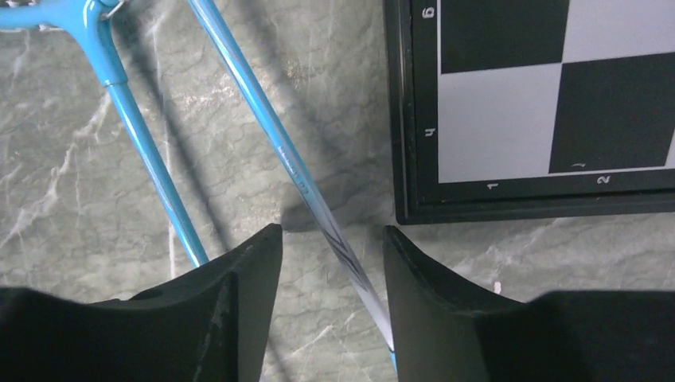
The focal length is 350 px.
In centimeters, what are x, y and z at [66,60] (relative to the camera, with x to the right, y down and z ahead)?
(-11.1, -5.1, 13.7)

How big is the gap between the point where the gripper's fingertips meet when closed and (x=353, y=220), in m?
0.011

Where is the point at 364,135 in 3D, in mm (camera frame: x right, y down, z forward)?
(8, -21, 137)

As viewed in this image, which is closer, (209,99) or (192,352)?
(192,352)

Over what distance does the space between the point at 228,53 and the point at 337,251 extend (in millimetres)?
85

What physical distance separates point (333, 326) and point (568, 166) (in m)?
0.128

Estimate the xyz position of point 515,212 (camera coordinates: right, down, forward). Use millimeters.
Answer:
(60, 8, 120)

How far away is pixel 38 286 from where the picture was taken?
0.611 ft

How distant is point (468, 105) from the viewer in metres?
0.109

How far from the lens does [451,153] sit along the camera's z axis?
0.115m

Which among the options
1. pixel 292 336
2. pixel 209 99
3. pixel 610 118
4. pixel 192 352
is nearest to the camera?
pixel 192 352

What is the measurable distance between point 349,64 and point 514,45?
0.055 metres

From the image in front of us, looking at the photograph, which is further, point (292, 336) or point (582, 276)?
point (292, 336)

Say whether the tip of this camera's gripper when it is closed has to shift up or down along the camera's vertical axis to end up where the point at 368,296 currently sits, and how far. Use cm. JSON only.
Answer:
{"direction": "down", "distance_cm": 2.9}

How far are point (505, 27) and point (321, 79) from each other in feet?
0.209

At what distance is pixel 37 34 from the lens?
134 millimetres

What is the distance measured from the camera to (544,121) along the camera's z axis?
0.356 feet

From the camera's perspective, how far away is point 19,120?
149 mm

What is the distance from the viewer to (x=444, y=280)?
86 mm

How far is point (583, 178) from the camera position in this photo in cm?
11.4

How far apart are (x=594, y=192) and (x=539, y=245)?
0.040 metres

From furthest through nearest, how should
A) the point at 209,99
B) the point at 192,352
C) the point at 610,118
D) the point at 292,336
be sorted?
the point at 292,336 > the point at 209,99 > the point at 610,118 > the point at 192,352

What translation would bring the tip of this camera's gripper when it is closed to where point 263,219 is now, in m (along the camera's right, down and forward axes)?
(-0.030, -0.005, 0.007)

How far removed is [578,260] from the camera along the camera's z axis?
0.149 m

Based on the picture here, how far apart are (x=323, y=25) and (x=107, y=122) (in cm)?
10.1

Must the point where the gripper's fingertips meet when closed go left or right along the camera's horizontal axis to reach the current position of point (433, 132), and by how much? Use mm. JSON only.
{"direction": "right", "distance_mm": 35}
